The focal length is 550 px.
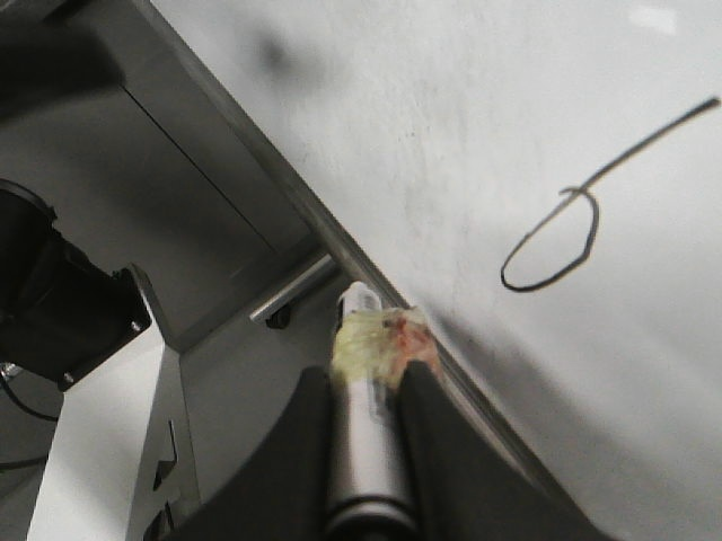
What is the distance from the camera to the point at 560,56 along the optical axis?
18.5 centimetres

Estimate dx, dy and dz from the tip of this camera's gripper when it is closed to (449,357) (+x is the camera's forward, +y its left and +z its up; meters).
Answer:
(0.136, -0.038, -0.014)

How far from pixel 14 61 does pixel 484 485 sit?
0.756 ft

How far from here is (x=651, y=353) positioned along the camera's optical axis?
0.563ft

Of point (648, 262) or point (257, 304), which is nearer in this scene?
point (648, 262)

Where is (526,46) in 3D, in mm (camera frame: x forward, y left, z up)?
(195, -56, 75)

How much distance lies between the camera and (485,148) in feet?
0.71

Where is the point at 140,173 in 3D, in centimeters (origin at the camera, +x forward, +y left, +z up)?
(115.8, 46.9, 17.9)

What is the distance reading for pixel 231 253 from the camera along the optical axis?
1.43 metres

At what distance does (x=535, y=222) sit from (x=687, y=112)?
6.2cm

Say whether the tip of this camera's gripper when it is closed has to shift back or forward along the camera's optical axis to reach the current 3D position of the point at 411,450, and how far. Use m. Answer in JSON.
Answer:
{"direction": "back", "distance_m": 0.028}

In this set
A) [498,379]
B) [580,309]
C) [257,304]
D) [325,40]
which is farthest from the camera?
[257,304]

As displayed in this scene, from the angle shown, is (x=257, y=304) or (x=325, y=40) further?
(x=257, y=304)

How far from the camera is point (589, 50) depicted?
0.18m

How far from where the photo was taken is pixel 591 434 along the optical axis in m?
0.19

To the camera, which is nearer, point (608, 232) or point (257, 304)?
point (608, 232)

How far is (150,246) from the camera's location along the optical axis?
1305 mm

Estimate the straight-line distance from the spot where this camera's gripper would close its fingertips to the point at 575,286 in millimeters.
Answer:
105

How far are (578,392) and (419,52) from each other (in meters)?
0.15

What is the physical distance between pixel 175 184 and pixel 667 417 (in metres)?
1.18

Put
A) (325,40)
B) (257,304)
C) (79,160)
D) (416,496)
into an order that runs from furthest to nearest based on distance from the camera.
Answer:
(257,304) > (79,160) > (325,40) > (416,496)

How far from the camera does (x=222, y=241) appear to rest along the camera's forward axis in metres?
1.39

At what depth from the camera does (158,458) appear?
0.48 metres

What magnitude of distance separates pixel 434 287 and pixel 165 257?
120.9 cm

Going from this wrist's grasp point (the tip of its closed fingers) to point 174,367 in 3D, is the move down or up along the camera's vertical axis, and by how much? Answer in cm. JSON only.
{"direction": "down", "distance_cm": 6.3}

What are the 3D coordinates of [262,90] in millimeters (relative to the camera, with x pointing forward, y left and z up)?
(386, 72, 117)

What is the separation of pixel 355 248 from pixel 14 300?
25.8 cm
